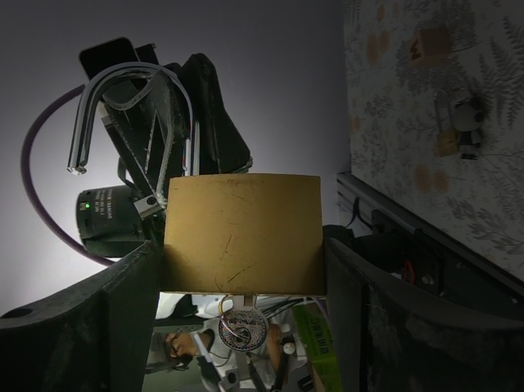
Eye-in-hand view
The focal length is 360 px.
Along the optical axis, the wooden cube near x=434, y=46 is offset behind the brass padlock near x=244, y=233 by 240 millimeters.
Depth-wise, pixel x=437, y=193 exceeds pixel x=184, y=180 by 301 millimeters.
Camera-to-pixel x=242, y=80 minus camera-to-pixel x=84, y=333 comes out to 671 millimeters.
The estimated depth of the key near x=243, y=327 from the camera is 126 millimeters.
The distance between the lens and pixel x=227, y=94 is 746 millimeters.
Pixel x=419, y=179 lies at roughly 474 millimeters from the camera.
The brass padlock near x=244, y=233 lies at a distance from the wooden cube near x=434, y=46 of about 344 millimeters.
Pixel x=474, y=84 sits 347 millimeters from the camera.
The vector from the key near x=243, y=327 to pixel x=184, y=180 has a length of 59 millimeters.
